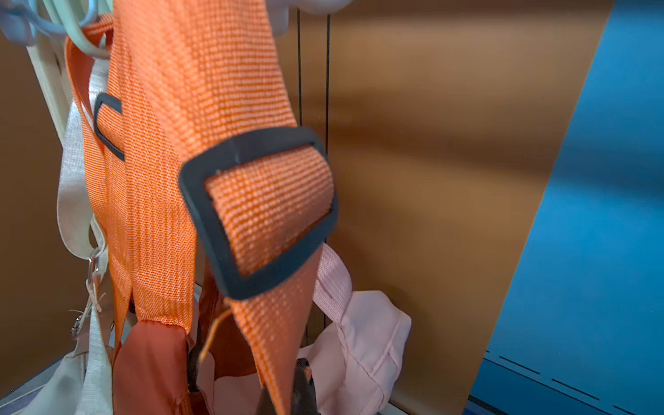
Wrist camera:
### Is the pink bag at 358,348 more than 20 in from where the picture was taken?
No.

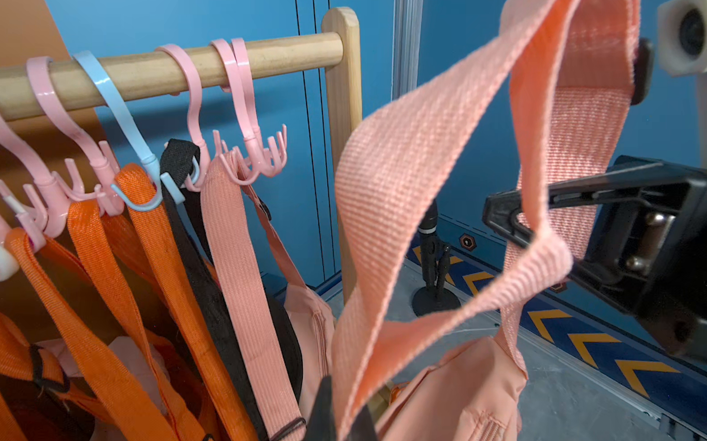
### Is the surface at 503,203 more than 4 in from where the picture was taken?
Yes.

